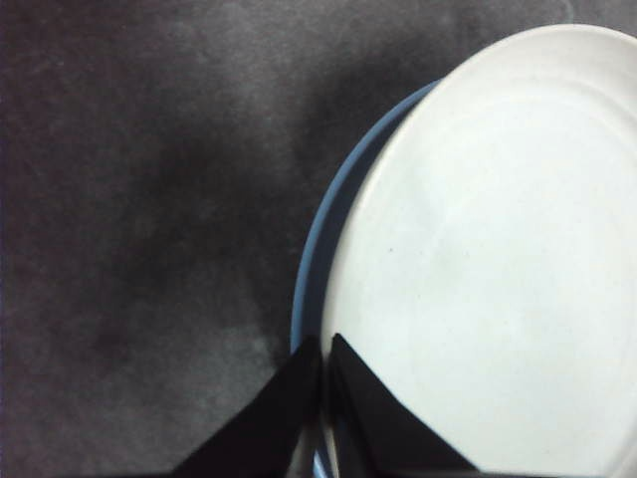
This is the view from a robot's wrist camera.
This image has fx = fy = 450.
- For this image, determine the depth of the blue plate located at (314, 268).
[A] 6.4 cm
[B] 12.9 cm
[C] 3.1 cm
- B
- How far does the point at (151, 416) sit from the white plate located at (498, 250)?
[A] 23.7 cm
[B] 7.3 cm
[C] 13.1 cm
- C
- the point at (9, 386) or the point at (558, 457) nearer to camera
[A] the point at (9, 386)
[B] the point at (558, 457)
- A
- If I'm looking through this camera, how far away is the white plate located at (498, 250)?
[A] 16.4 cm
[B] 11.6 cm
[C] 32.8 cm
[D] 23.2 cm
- A
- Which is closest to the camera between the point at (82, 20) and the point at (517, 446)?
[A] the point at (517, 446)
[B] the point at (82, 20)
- B
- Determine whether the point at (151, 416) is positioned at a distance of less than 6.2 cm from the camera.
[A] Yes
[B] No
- B
